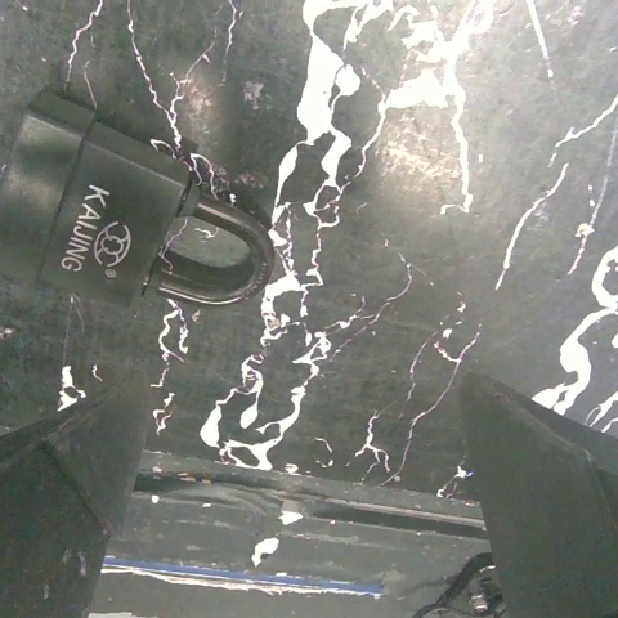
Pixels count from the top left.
If this photo were printed on thin paper, held up to a light and viewed from the back, on which side would the black padlock be: left or right?
Answer:
Right
Which way should the black padlock slide to get closer to the centre of the photo, left or right?
Answer:
Right
